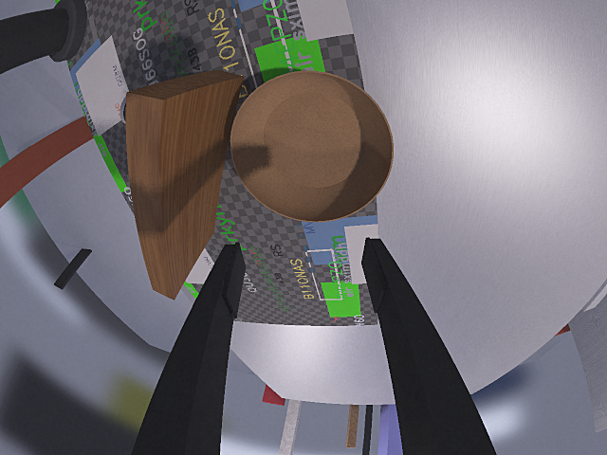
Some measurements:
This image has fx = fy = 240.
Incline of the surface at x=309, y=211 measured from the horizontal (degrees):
70
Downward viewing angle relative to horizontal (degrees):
50
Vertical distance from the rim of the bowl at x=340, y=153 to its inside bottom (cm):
3.0
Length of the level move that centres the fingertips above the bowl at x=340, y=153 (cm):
1.8
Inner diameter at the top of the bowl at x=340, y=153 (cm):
12.3
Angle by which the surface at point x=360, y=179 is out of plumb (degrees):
43
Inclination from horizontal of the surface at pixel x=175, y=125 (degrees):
90
